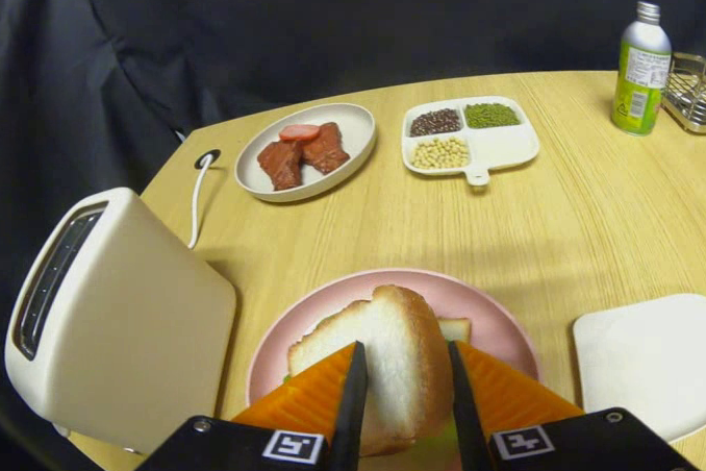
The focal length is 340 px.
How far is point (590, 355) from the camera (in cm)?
19.3
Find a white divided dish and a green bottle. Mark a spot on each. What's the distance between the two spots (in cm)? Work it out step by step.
White divided dish: at (503, 146), depth ≈ 37.9 cm
Green bottle: at (647, 45), depth ≈ 27.1 cm
Difference across the image ≈ 21.0 cm
Depth difference = 37.9 - 27.1 = 10.8 cm
Straight-line distance = sqrt(difference across the image^2 + depth difference^2) = sqrt(21.0^2 + 10.8^2) = 23.6 cm
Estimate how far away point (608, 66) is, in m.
0.557
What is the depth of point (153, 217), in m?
0.193
